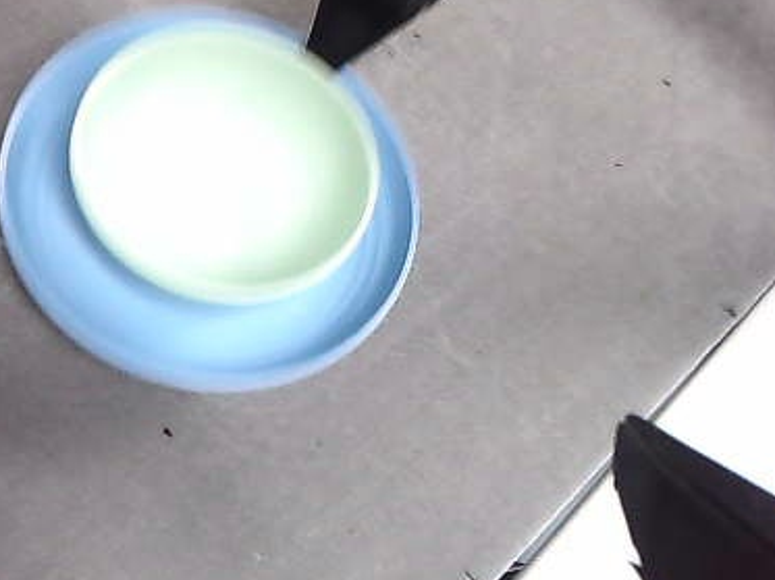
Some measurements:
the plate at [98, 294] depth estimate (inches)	17.6
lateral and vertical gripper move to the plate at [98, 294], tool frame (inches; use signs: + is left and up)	+3.6, -4.6
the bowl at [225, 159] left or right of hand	left
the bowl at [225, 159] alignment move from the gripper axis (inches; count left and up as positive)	+1.3, -2.5
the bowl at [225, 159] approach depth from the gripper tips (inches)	13.5
